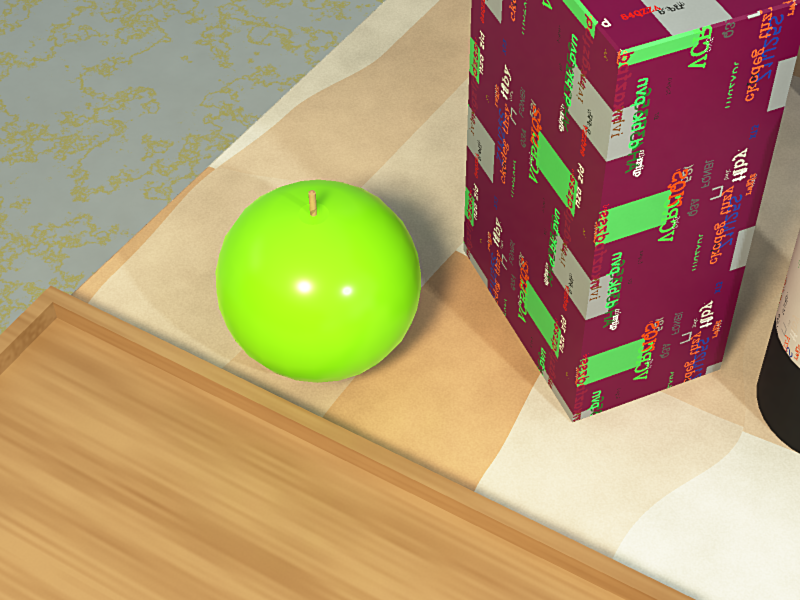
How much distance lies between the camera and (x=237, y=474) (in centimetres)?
51.1

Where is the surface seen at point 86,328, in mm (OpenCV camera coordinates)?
(-119, 11, 553)

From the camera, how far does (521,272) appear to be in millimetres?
529

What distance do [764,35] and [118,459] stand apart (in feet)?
0.860

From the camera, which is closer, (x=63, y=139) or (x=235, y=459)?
(x=235, y=459)

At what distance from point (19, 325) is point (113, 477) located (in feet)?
0.250

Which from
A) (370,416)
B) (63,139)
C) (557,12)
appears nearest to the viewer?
(557,12)

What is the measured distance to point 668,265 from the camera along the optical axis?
48.2 centimetres

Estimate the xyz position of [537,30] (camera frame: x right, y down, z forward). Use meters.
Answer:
(0.042, -0.083, 0.449)

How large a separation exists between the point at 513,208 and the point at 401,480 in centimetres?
10.4

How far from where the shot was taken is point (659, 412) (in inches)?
20.92

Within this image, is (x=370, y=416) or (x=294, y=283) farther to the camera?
(x=370, y=416)

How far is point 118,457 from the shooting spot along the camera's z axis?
0.517 meters

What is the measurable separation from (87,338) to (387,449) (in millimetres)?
129

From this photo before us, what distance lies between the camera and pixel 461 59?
666mm

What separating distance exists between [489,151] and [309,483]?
0.440 ft

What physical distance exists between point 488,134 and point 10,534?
21.6 cm

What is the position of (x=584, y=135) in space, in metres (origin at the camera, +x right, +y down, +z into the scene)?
(0.056, -0.050, 0.440)

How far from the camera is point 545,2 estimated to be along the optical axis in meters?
0.438

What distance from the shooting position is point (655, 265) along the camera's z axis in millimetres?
479

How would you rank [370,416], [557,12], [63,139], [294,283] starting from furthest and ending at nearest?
[63,139] > [370,416] > [294,283] > [557,12]

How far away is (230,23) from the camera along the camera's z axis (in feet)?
6.545
